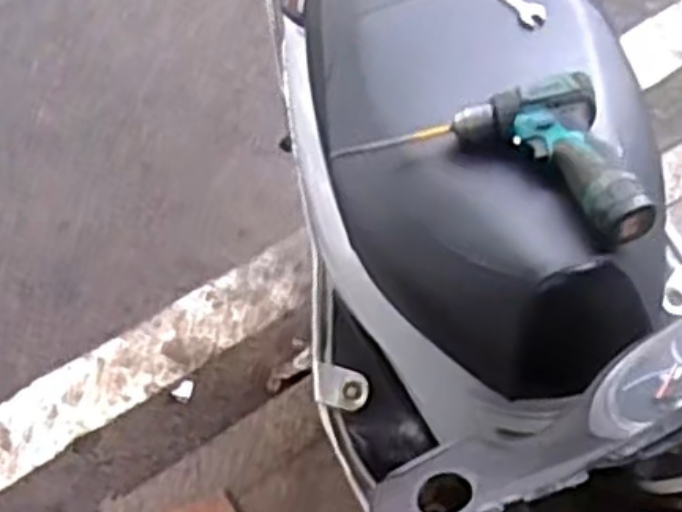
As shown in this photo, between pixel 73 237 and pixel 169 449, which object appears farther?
pixel 73 237

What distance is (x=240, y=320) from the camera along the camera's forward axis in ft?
5.768

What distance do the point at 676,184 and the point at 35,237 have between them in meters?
1.245

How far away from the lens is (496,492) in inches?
16.85

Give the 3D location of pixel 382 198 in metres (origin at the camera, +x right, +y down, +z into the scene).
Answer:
(0.044, -0.057, 0.970)

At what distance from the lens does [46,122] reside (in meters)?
2.048

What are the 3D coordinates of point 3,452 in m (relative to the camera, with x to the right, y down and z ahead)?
(-0.566, 0.336, 1.646)

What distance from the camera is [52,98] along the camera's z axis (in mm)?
2068

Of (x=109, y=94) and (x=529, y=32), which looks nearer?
(x=529, y=32)

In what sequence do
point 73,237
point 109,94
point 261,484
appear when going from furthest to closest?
point 109,94, point 73,237, point 261,484

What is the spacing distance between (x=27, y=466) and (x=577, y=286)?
1119 mm

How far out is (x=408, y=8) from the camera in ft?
3.402

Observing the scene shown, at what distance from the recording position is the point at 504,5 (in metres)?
1.034

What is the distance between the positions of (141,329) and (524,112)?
1034mm

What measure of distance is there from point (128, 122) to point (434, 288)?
1.271 meters

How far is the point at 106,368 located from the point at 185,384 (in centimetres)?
14.6

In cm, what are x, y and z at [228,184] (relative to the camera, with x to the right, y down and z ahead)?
(-22.1, -14.0, 195.7)

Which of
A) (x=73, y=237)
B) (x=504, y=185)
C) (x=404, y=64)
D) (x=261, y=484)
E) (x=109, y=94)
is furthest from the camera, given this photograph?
(x=109, y=94)

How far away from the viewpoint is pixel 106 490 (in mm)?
1577

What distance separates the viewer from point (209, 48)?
217.8 centimetres

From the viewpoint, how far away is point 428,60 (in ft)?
3.350

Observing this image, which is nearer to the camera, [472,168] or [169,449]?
[472,168]

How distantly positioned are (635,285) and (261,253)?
1.093m
